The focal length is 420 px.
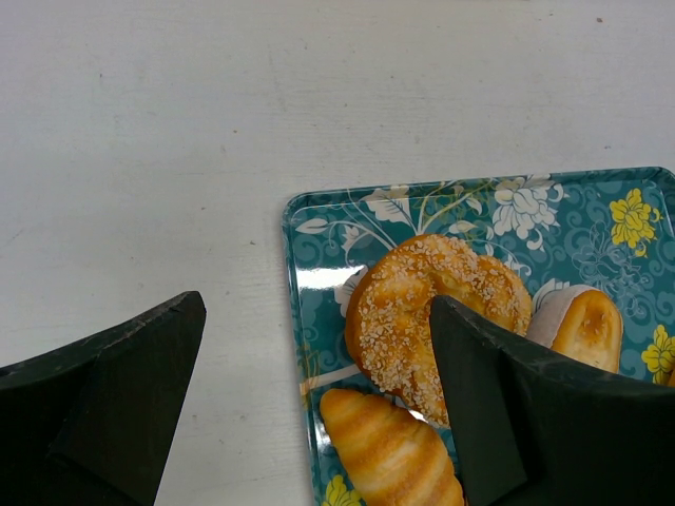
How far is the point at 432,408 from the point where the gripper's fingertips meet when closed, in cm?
13.9

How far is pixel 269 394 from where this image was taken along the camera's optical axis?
0.310 metres

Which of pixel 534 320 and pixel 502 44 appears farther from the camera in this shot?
pixel 502 44

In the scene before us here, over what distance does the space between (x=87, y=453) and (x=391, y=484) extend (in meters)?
0.229

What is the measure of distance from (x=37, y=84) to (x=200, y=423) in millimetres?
291

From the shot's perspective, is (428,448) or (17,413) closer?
(17,413)

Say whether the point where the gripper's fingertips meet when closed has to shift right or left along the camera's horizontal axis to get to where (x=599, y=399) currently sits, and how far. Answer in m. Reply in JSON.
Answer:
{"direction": "right", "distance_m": 0.043}

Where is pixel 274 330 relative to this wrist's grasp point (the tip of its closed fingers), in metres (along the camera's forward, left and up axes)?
(0.169, 0.037, -0.040)

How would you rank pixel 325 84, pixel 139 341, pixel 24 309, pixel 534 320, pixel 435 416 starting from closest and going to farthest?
pixel 139 341 < pixel 435 416 < pixel 24 309 < pixel 534 320 < pixel 325 84

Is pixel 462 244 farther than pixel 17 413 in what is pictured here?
Yes

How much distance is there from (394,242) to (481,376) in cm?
24.6

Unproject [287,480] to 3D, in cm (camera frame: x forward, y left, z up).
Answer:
(30.2, 3.1, -16.4)

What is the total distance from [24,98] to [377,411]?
356 millimetres

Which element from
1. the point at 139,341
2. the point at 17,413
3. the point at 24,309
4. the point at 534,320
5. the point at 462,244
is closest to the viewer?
the point at 17,413

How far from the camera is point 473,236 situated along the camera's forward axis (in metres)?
0.355

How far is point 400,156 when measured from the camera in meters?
0.361

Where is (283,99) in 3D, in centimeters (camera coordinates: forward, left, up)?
(35.2, 4.0, 13.4)

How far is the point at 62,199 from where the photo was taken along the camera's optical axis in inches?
12.20

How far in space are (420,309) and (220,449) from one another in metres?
0.176

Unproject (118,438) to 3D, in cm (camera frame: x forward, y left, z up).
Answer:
(9.0, 4.6, -4.0)

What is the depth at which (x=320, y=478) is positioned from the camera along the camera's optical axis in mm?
303

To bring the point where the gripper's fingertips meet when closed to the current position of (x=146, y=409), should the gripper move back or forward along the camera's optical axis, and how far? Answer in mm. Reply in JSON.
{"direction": "back", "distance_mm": 46}

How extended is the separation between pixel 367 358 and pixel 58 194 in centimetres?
26.0

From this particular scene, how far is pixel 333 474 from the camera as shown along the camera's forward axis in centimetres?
30.5

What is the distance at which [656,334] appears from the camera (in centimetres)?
36.8

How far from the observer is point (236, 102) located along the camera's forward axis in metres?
0.345

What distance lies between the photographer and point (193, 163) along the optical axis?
1.084ft
